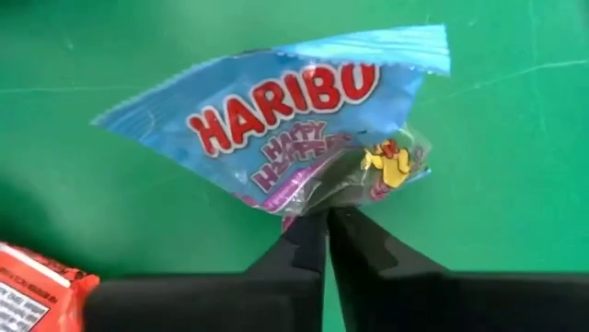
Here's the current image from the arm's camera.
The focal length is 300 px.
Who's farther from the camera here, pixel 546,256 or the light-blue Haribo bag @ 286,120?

Between pixel 546,256 and the light-blue Haribo bag @ 286,120, the one lying at greater depth is pixel 546,256.

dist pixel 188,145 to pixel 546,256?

A straight line from pixel 188,145 to pixel 546,256 would be 12.7 cm long.

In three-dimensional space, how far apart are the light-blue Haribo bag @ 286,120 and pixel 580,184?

Straight-line distance, the light-blue Haribo bag @ 286,120 to pixel 580,184: 10.0 cm.

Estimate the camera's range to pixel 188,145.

Pixel 188,145 appears at a camera distance of 8.4 cm.

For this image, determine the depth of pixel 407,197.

Pixel 407,197 appears at a camera distance of 9.6 cm.

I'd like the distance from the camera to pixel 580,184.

The depth of pixel 580,184 is 9.8 cm.

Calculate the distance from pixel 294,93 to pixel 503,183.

As the crow flies, pixel 294,93 to pixel 503,183 is 7.5 cm.

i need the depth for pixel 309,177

The range from the camera to pixel 309,177 is 9.0 cm.

